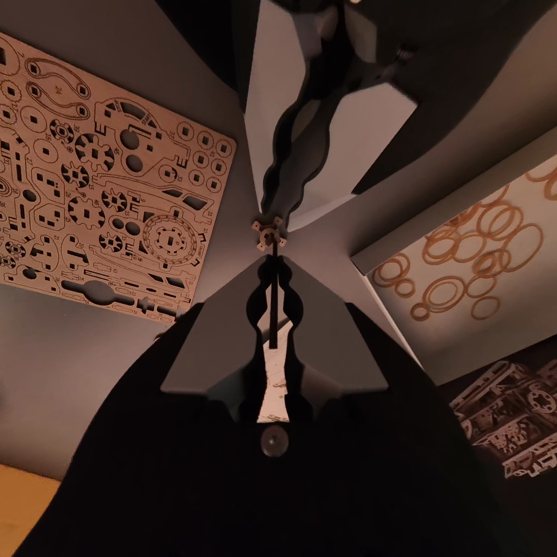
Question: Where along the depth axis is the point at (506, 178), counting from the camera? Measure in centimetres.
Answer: It's about 15.2 centimetres away.

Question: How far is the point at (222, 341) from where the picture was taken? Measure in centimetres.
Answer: Estimated at 7.9 centimetres.

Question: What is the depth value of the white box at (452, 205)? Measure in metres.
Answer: Estimated at 0.167 metres.

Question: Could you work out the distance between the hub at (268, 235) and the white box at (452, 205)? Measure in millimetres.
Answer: Somewhere around 134 millimetres.

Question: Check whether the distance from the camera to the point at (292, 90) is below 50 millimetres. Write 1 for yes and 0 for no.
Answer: 0

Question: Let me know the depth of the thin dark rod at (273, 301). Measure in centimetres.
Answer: Roughly 12.2 centimetres from the viewpoint.

